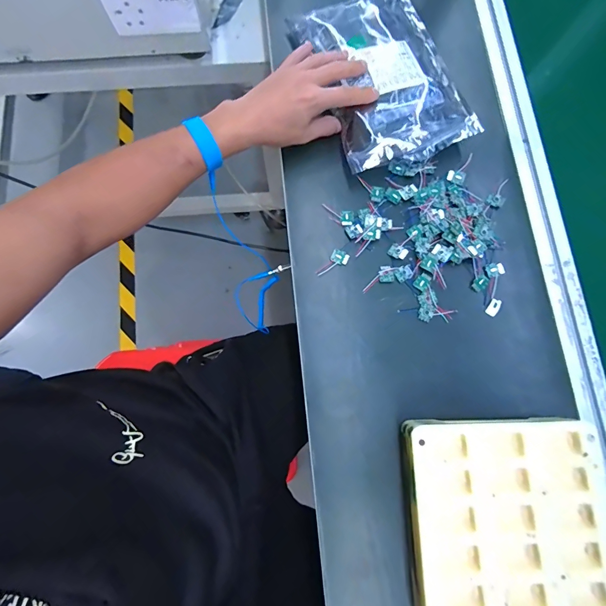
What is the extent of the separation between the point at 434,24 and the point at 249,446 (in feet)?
2.573

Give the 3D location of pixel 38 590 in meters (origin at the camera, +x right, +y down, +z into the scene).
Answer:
(-0.127, 0.138, 0.173)

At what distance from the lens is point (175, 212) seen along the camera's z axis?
1081 millimetres

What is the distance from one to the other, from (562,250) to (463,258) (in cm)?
12.4

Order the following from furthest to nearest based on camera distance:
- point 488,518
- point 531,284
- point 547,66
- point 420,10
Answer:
point 547,66, point 420,10, point 531,284, point 488,518

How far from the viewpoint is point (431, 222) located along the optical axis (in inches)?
17.13

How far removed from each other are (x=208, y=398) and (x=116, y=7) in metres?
0.543

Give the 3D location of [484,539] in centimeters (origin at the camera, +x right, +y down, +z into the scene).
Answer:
(16.6, 21.6, 32.8)

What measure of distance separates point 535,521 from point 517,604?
0.235 ft

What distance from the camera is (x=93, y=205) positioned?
0.339m

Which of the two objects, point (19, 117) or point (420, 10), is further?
point (19, 117)

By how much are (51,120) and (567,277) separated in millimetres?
1607

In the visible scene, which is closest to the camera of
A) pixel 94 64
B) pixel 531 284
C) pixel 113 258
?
pixel 531 284

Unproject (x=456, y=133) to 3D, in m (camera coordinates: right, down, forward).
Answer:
(0.189, -0.209, 0.443)

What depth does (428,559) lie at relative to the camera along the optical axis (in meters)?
0.327

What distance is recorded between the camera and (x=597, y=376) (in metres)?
0.403

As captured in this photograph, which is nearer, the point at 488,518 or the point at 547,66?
the point at 488,518

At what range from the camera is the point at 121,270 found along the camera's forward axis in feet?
3.911

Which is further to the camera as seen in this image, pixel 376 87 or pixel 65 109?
pixel 65 109

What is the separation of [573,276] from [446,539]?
0.328 m

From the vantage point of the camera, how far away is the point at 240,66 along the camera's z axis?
1.989 feet

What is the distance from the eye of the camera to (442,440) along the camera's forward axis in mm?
345

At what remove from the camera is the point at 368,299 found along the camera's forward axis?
428 mm
